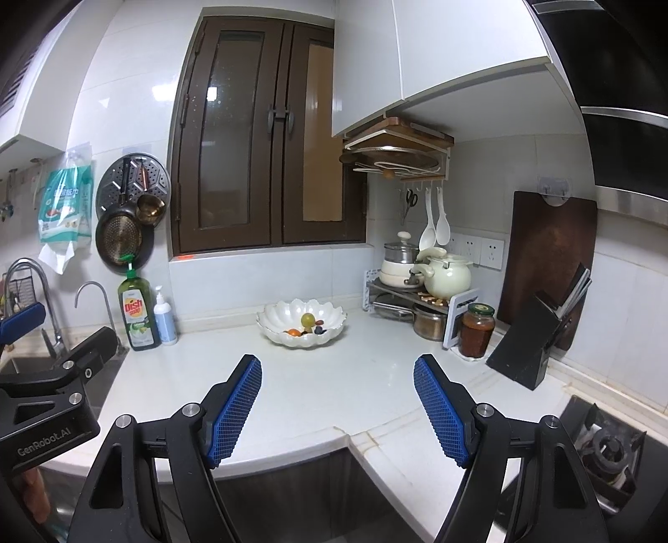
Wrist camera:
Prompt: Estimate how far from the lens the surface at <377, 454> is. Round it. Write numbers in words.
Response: Thirty-seven centimetres

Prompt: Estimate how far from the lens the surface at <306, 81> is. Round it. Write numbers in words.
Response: Seventy-eight centimetres

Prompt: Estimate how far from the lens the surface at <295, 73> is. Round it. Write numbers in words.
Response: Seventy-five centimetres

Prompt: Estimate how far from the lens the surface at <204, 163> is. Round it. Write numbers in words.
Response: Seventy-four centimetres

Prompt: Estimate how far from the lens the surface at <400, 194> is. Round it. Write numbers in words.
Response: Ninety-three centimetres

